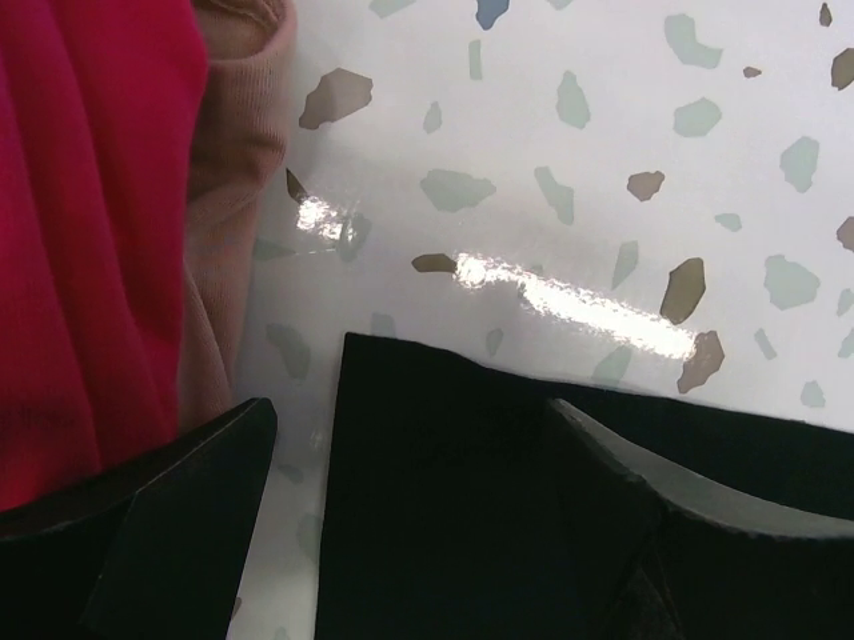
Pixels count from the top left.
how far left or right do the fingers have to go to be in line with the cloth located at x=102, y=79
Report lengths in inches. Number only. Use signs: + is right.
-1.7
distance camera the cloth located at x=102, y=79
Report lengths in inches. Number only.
3.2
